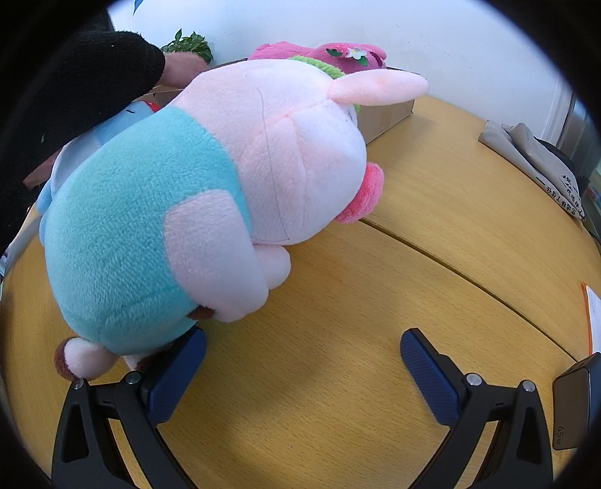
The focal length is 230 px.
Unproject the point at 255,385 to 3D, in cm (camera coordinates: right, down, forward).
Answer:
(-2.3, 6.1, 10.1)

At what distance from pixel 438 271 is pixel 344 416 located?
111 millimetres

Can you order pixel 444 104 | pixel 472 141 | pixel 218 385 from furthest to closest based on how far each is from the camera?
1. pixel 444 104
2. pixel 472 141
3. pixel 218 385

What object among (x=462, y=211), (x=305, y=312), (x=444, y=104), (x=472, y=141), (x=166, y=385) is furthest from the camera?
(x=444, y=104)

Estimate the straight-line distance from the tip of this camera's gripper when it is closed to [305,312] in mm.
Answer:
10

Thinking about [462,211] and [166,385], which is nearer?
[166,385]

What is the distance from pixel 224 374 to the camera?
0.10 meters

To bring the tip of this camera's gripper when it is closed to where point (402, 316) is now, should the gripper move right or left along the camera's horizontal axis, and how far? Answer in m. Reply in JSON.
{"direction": "right", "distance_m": 0.057}

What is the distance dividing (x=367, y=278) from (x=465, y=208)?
0.14 metres

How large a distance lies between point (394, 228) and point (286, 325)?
0.347ft

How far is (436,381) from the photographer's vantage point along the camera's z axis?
70 millimetres

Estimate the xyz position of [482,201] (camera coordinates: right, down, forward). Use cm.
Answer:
(19.9, -6.7, 19.2)

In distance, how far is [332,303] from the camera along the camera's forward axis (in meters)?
0.13

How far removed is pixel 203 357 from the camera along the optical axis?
103 millimetres

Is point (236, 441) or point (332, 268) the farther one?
point (332, 268)

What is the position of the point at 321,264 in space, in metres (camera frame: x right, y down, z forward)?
(0.012, 0.002, 0.144)

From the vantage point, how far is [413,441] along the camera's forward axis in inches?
3.14

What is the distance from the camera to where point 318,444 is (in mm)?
83

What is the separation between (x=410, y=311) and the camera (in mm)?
124

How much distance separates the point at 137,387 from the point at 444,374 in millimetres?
111

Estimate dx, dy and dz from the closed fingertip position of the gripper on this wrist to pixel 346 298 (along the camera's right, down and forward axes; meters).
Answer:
(0.024, -0.015, 0.001)

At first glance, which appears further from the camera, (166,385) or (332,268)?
(332,268)

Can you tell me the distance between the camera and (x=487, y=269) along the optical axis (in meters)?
0.14

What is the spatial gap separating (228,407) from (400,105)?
1.326ft

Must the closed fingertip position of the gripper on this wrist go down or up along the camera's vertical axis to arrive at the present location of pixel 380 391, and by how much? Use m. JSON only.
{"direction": "down", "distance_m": 0.028}

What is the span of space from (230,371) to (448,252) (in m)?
0.17

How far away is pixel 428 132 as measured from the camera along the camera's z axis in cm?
29.8
